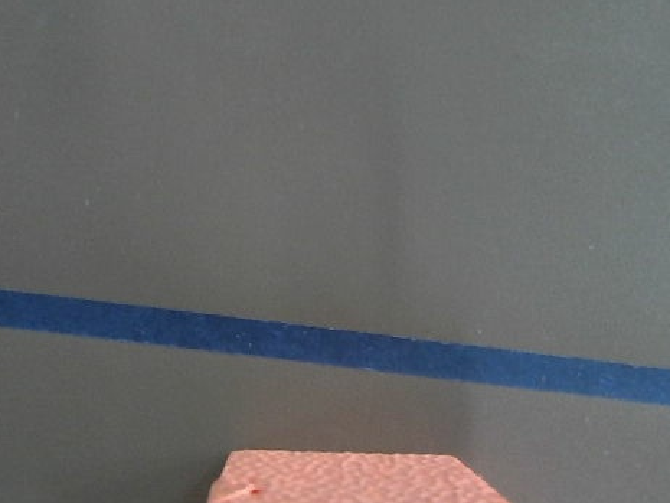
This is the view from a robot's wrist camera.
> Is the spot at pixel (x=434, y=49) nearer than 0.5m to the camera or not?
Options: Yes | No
Yes
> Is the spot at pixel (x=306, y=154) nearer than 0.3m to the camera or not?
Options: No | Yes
Yes
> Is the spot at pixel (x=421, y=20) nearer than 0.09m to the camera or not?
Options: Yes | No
No
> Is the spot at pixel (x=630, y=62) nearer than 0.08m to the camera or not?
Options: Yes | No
No
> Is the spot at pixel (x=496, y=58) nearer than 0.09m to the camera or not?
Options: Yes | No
No
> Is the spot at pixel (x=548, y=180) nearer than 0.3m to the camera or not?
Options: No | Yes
Yes
